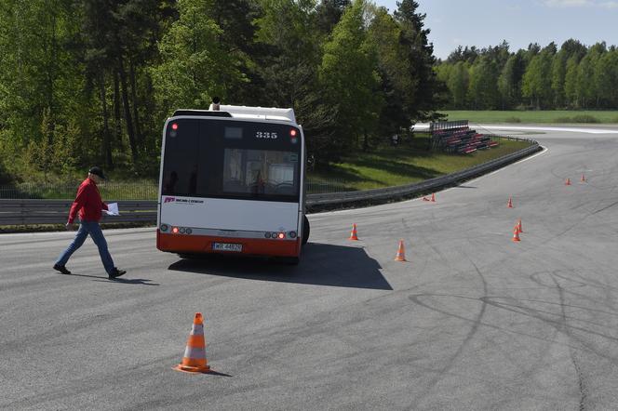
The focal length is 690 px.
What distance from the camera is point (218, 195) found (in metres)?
13.2

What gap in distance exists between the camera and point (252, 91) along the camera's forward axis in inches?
1809

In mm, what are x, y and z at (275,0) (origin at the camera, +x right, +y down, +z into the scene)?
(-2738, -17007, 56906)

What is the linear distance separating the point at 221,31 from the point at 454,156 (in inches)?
1351

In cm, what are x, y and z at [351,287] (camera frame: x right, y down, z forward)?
(80, 156, 1303)

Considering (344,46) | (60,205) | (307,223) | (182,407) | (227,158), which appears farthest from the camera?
(344,46)

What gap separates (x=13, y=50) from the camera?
47.6 metres

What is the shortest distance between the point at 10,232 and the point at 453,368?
56.8 ft

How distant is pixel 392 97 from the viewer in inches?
2517

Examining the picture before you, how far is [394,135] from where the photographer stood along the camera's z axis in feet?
228

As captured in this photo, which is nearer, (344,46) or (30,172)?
(30,172)

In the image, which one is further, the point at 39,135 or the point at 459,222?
the point at 39,135

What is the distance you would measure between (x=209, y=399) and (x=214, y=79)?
38.0 m

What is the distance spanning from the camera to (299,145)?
44.3 feet

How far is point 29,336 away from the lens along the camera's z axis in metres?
8.23

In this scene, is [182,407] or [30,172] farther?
[30,172]

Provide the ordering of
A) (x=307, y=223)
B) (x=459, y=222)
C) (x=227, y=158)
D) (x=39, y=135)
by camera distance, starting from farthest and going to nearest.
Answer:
(x=39, y=135), (x=459, y=222), (x=307, y=223), (x=227, y=158)

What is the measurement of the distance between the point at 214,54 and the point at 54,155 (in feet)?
37.9

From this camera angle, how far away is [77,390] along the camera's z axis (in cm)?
650

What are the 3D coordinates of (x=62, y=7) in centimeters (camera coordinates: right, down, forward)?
(-1766, -1419, 4925)

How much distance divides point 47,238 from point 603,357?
15007 mm

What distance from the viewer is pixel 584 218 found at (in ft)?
102

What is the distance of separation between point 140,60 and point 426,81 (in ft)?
130
